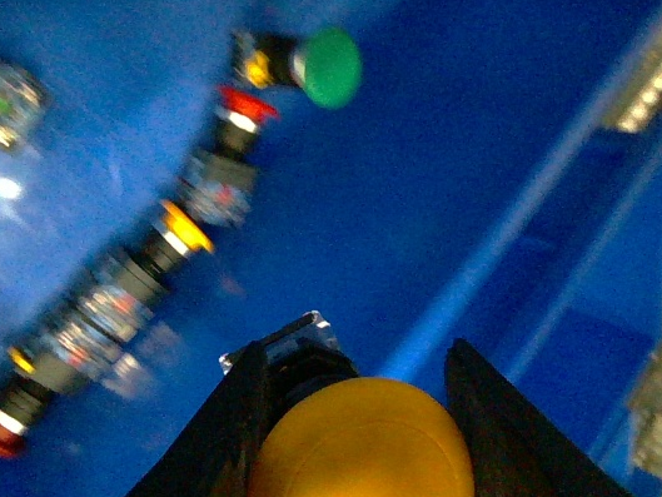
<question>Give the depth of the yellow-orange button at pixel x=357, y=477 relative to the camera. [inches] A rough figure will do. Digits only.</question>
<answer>3</answer>
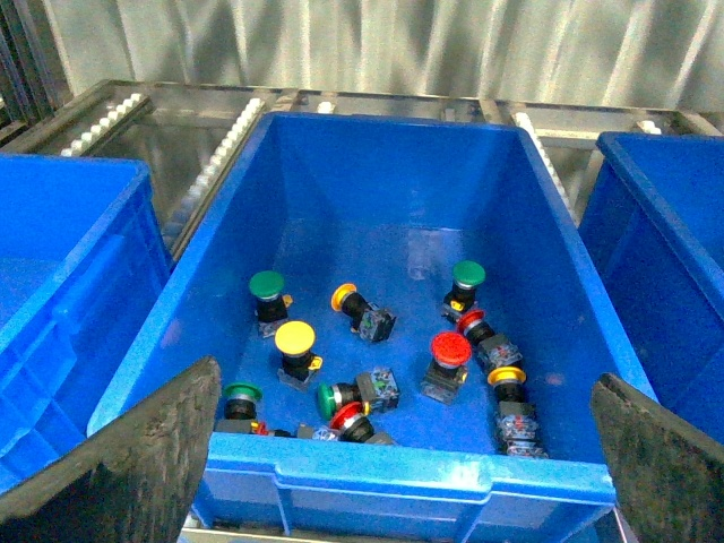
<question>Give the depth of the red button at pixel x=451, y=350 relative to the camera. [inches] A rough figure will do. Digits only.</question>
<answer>17</answer>
